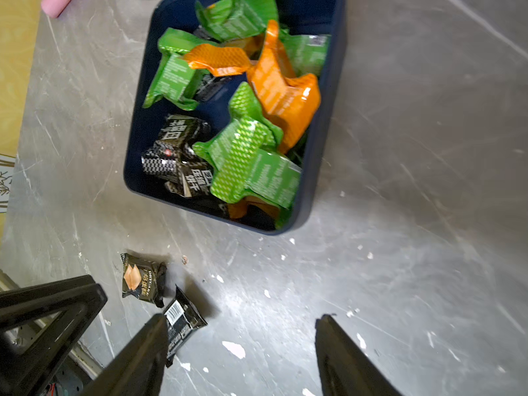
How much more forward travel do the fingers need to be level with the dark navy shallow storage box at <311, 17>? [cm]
about 18.2 centimeters
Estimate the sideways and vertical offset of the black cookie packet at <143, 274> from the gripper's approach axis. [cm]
11.3 centimeters left, then 10.9 centimeters down
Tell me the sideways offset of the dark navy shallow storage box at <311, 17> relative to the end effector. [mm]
65 millimeters right
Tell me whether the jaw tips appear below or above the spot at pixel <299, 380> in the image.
above
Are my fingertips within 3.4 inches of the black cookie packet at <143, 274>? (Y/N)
N
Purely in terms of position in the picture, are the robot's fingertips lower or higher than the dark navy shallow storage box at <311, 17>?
lower
